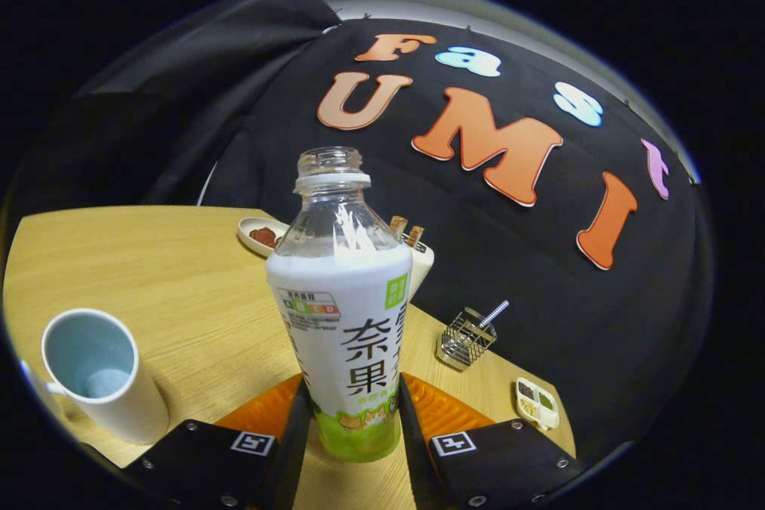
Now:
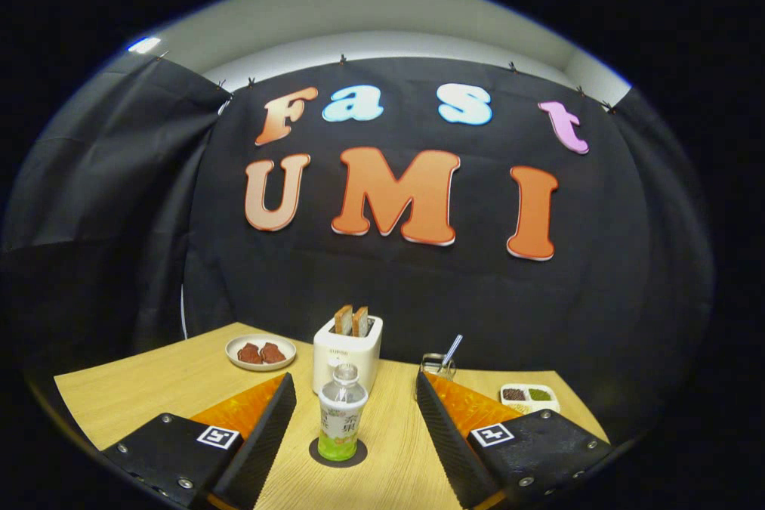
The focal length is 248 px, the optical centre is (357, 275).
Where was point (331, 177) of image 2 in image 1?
[427, 104]
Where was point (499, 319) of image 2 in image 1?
[539, 305]
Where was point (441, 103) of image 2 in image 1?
[557, 93]
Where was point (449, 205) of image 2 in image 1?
[539, 173]
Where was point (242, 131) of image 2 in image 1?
[344, 49]
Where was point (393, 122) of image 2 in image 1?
[507, 87]
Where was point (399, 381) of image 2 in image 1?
[421, 332]
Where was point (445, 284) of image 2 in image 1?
[506, 245]
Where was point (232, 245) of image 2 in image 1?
[288, 137]
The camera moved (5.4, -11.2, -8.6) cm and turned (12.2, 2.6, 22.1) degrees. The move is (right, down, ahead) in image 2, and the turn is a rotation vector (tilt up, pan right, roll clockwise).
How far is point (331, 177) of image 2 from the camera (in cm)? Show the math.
Match in image 1: (427, 104)
Lens distortion: too large to triangulate
Depth by eye: about 66.1 cm
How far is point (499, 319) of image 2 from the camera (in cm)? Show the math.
Match in image 1: (539, 305)
Lens distortion: too large to triangulate
Depth by eye: about 54.7 cm
